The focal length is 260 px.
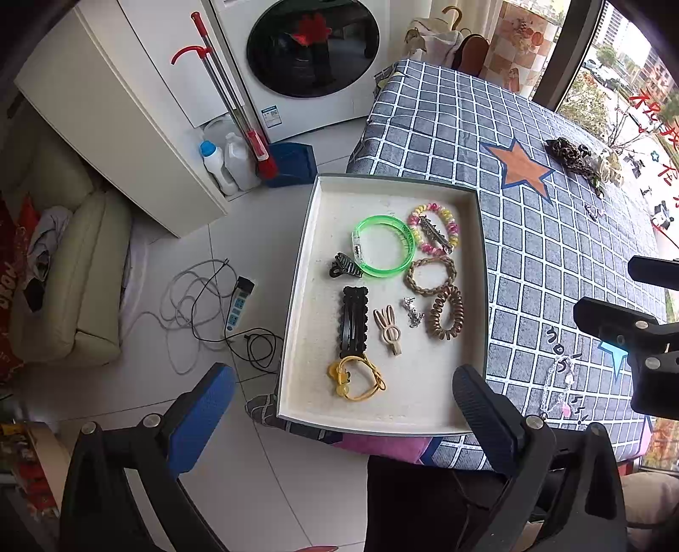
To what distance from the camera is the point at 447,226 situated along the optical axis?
1.029ft

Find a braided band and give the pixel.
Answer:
(431, 276)

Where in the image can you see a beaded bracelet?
[432,227]

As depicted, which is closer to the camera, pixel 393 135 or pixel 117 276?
pixel 393 135

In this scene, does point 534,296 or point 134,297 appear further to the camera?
point 134,297

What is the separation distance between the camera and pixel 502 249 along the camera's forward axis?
1.003 feet

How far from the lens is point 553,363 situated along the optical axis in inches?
10.13

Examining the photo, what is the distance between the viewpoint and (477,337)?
0.263m

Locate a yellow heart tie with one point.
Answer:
(357, 376)

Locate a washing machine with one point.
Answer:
(313, 46)

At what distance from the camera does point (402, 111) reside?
39.4 centimetres

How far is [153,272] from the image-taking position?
3.254 feet

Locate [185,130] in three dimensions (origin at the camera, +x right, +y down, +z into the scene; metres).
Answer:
(-0.600, -0.612, 0.732)

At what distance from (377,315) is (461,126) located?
0.379m

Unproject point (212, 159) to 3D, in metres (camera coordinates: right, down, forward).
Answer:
(-0.523, -0.526, 0.867)

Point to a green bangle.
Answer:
(383, 246)

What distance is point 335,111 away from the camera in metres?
1.001

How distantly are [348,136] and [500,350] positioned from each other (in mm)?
1166

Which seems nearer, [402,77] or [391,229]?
[391,229]

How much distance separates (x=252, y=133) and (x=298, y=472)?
4.059 ft

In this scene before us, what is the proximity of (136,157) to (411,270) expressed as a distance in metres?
0.871

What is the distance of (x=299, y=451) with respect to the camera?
757 mm

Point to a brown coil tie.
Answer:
(445, 312)
